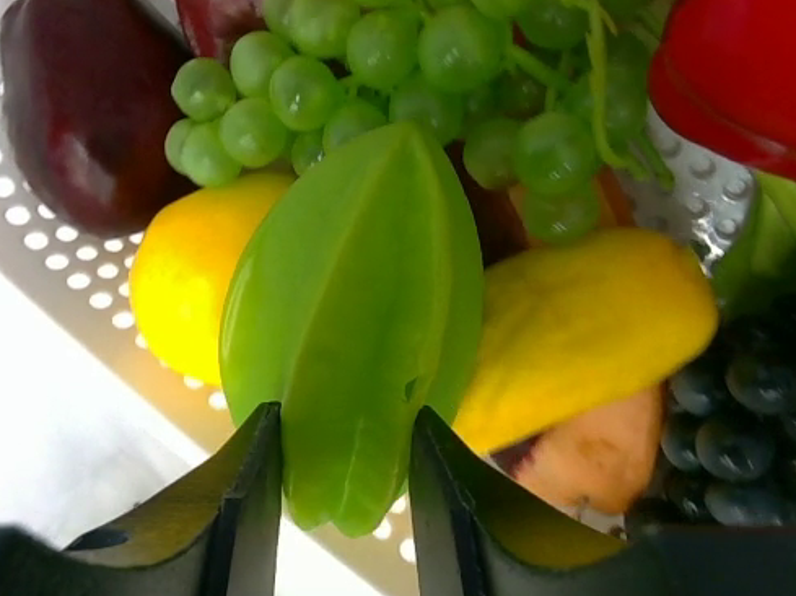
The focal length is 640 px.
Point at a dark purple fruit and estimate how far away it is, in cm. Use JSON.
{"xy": [95, 85], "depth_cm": 19.9}
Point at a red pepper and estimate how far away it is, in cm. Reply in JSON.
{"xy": [787, 54], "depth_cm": 9.9}
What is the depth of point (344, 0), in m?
0.15
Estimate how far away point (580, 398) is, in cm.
16.1
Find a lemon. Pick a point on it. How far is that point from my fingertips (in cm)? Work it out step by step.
Where the fingertips would meet: at (345, 420), depth ~ 14.9 cm
Lemon: at (192, 298), depth ~ 18.7 cm
Ahead = object depth - fingertip depth = 18.7 - 14.9 = 3.8 cm
Right of the fingertips ~ -4.5 cm
Down from the fingertips ~ -3.1 cm
Straight-line distance = sqrt(ahead**2 + right**2 + down**2) = sqrt(3.8**2 + (-4.5)**2 + (-3.1)**2) = 6.7 cm
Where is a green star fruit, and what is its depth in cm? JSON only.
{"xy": [347, 298], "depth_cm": 12.8}
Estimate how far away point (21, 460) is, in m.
0.39
